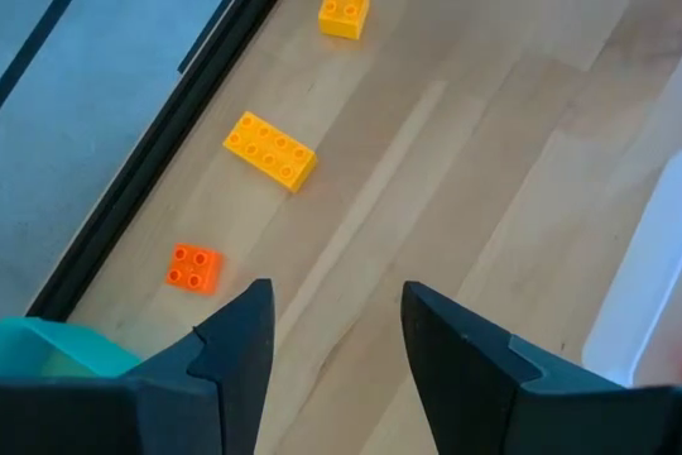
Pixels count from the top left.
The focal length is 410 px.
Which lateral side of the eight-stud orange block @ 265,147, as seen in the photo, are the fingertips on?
right
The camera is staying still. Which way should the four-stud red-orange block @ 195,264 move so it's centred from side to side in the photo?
right
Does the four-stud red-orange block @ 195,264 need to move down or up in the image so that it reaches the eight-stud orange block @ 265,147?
up
